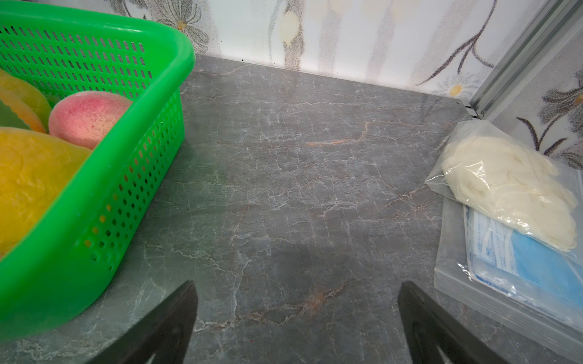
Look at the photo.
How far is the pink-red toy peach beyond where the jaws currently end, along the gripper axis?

Approximately 9.1 cm.

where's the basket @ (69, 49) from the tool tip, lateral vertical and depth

You'd move 23.3 cm left, 10.4 cm up and 17.8 cm forward.

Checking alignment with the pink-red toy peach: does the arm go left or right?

For the pink-red toy peach, it's left.

